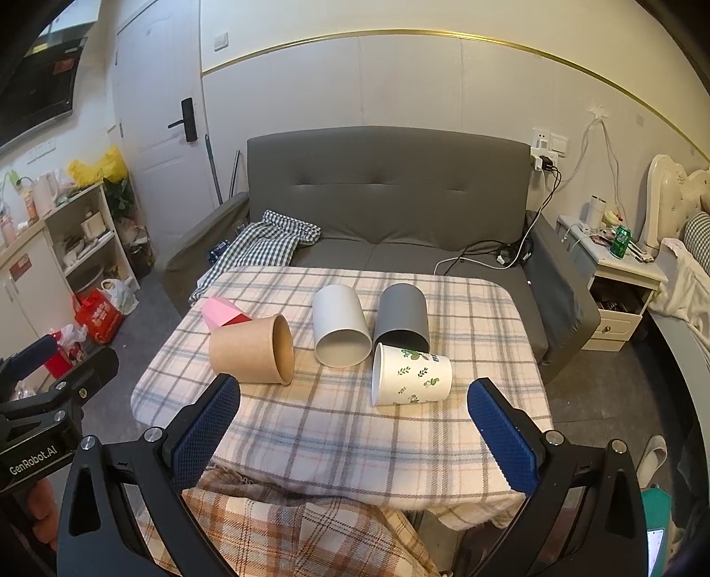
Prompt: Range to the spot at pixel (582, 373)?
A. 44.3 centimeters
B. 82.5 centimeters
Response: B

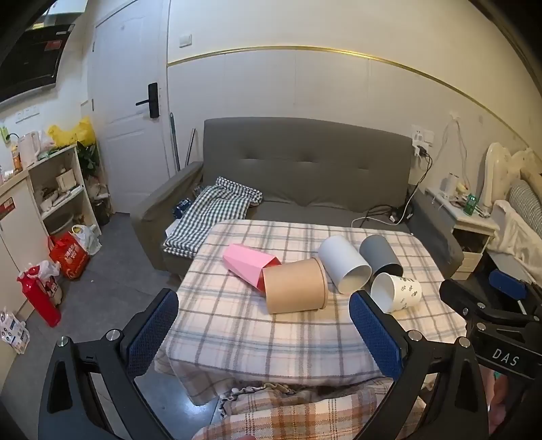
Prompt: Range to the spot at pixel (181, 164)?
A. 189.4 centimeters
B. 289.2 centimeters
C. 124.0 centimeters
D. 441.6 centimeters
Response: C

